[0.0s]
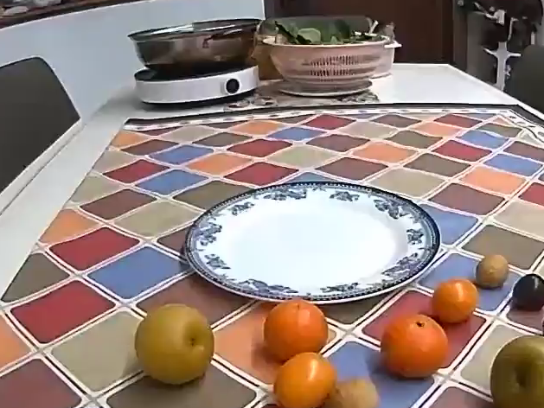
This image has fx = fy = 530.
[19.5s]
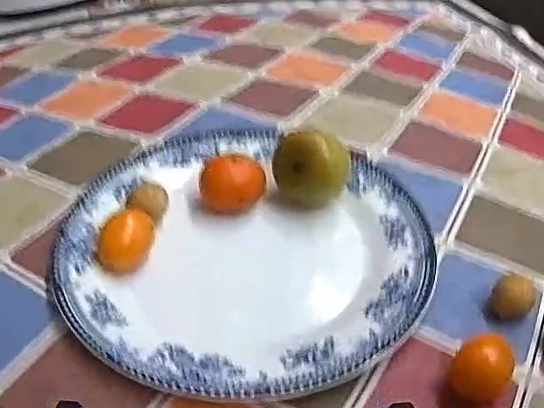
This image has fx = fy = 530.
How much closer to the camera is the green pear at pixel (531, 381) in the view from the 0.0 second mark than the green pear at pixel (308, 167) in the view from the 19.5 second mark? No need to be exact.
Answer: 6 cm.
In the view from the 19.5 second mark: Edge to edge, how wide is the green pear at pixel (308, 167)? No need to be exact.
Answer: Roughly 5 cm.
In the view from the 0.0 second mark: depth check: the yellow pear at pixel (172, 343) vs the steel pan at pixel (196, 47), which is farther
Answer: The steel pan.
